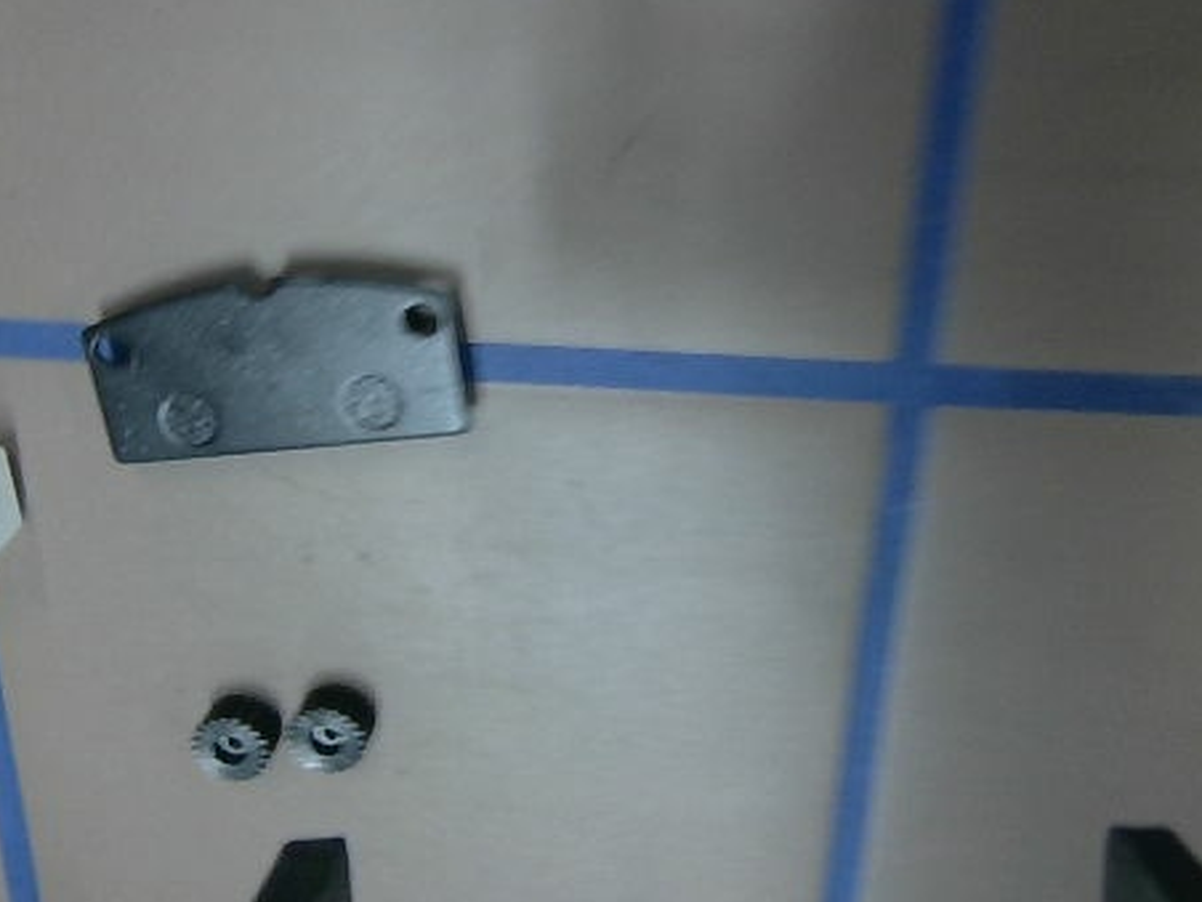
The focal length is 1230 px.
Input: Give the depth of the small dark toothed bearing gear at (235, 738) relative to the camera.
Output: ~0.336m.
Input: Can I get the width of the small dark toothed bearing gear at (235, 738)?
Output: ~0.020m.
